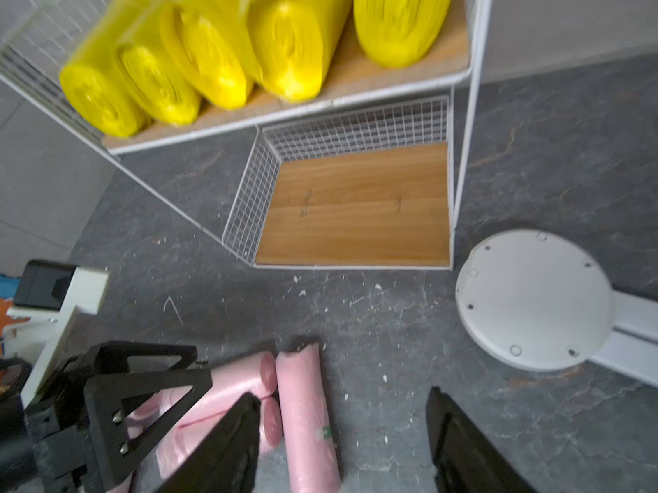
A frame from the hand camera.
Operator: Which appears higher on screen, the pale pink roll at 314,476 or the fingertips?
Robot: In the picture, the fingertips appear higher than the pale pink roll at 314,476.
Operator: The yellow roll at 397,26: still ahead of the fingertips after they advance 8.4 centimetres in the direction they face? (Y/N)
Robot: Y
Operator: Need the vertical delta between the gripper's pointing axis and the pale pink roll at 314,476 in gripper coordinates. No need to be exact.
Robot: Around 21 centimetres down, I think.
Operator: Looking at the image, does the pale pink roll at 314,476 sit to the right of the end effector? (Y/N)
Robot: N
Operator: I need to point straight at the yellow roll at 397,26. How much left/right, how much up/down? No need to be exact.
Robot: Correction is 2 centimetres to the right and 12 centimetres up.
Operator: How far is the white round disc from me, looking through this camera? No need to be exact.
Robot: It's about 26 centimetres away.
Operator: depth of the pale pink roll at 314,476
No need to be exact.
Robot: 26 centimetres.
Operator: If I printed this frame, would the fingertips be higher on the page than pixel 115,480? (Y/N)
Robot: Y.
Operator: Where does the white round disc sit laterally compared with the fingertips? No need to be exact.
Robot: For the white round disc: 17 centimetres to the right.
